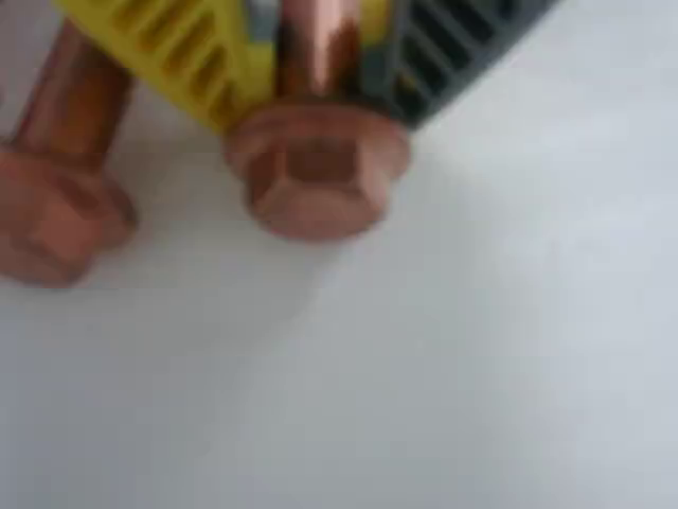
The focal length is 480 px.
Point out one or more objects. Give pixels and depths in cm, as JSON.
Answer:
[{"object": "copper bolt", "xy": [319, 175], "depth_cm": 7.7}]

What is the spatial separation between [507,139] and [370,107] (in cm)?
4.4

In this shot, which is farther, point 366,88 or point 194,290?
point 194,290

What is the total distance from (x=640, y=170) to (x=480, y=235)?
0.037 meters

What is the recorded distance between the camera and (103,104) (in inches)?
3.70

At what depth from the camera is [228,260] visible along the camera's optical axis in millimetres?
120

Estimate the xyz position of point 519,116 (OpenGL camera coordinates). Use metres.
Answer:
(0.042, 0.029, -0.106)

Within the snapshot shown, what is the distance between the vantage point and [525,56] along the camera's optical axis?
4.03 inches

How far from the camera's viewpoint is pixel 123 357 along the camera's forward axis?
0.128 metres

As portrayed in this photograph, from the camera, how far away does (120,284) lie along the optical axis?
12.3 centimetres

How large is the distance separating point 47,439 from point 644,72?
0.175m

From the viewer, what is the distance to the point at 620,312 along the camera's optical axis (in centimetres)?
11.8

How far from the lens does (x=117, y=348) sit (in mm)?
128

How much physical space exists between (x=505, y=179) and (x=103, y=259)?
0.326 ft

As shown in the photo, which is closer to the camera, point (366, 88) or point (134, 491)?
point (366, 88)

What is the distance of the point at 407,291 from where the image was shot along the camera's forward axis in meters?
0.119

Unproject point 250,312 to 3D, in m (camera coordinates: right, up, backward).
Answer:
(-0.020, -0.016, -0.123)
